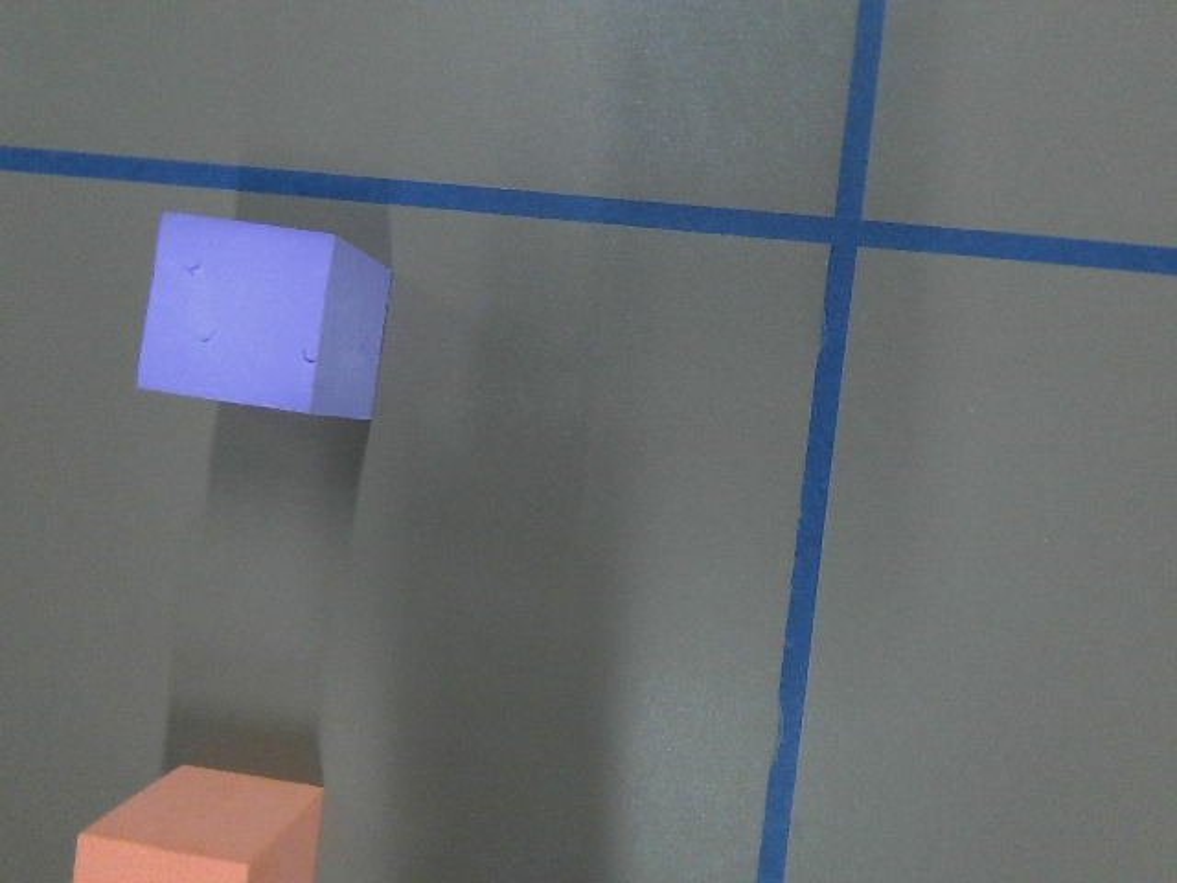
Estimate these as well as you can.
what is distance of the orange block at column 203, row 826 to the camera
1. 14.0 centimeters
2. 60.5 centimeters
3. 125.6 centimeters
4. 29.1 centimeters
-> 4.
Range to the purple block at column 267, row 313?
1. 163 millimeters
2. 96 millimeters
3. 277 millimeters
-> 3.
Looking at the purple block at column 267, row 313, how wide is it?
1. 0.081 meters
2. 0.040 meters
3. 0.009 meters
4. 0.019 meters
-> 1.
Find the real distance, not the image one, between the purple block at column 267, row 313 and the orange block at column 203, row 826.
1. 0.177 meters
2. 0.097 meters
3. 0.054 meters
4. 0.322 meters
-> 1.
